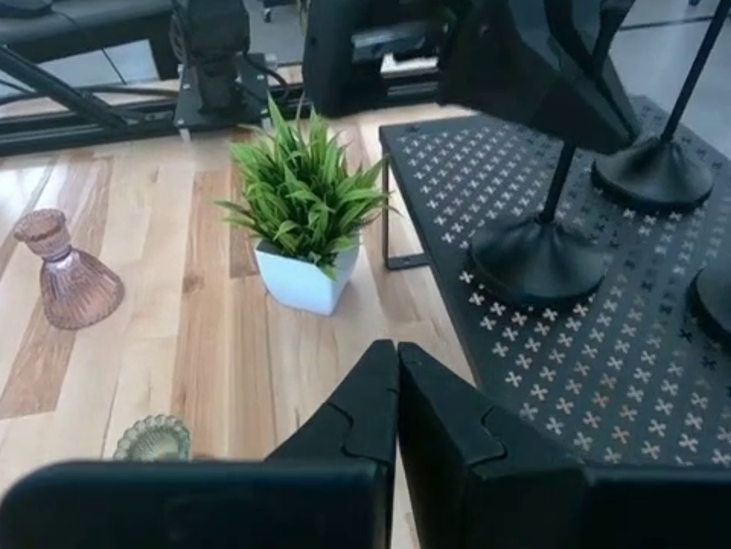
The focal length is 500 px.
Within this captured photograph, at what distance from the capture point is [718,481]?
0.035 metres

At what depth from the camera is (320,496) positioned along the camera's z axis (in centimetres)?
3.4

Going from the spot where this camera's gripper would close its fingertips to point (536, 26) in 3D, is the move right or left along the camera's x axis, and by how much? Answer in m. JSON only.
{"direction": "right", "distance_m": 0.054}

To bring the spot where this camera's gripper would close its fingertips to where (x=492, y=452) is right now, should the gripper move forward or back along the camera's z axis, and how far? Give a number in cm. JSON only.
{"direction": "back", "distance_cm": 4.9}

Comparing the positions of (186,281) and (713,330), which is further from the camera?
(186,281)

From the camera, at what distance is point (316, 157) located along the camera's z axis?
328mm

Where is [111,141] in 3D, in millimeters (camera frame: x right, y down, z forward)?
(-319, -168, 608)

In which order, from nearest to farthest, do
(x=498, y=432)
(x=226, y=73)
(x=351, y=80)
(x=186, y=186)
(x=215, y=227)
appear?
1. (x=498, y=432)
2. (x=351, y=80)
3. (x=215, y=227)
4. (x=186, y=186)
5. (x=226, y=73)

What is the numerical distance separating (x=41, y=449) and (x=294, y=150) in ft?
0.879

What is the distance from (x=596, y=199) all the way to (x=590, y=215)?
0.73 inches

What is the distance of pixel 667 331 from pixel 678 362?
1.7 centimetres

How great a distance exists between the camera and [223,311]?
0.415 meters

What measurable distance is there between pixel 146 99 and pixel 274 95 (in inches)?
6.72

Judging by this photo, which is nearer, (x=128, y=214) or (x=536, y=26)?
(x=536, y=26)

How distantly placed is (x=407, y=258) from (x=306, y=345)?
12.8cm

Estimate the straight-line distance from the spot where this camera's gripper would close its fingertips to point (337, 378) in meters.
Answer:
0.267

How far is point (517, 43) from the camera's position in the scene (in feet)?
0.584

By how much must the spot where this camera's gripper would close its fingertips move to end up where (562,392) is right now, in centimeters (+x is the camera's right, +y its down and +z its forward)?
(7.6, 3.1, 10.1)

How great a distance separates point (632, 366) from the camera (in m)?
0.219

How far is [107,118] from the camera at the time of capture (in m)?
0.594

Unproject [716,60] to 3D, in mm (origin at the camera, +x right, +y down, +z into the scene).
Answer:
(1609, -983, 2312)

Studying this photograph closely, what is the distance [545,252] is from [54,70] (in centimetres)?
87.5

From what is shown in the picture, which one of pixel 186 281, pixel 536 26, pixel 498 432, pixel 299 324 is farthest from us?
pixel 186 281

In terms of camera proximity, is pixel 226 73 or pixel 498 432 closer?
pixel 498 432

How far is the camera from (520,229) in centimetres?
25.8

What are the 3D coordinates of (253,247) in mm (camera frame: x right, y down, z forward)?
(-108, -25, 470)

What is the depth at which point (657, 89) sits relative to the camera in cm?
213.9
